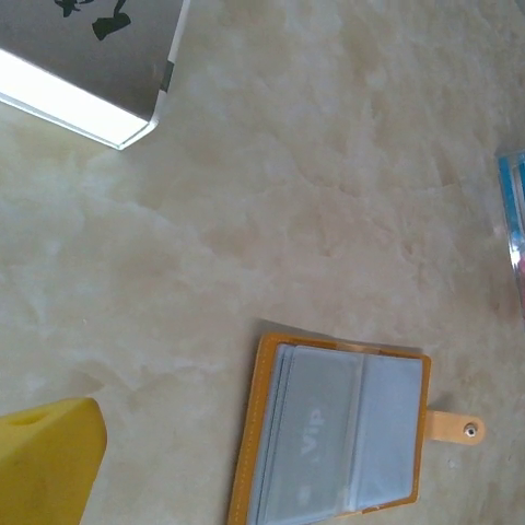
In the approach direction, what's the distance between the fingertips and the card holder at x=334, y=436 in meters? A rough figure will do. 0.11
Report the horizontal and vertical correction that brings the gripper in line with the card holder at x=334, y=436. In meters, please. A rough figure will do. 0.01 right and 0.13 down
